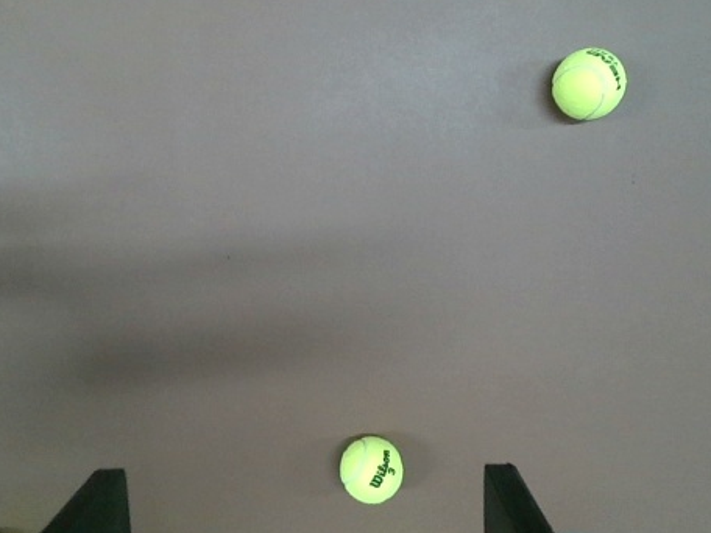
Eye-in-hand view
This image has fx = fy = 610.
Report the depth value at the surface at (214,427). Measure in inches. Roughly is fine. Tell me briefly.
The surface at (214,427) has a depth from the camera of 27 in.
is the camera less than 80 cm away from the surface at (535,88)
Yes.
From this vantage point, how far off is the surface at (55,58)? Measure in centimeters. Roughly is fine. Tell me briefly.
The estimated depth of the surface at (55,58) from the camera is 60 cm.
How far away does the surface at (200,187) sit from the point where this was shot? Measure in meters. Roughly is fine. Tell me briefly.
The z-distance from the camera to the surface at (200,187) is 0.63 m.
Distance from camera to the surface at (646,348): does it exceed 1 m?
No.
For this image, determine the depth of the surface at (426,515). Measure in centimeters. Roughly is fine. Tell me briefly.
The surface at (426,515) has a depth from the camera of 71 cm.
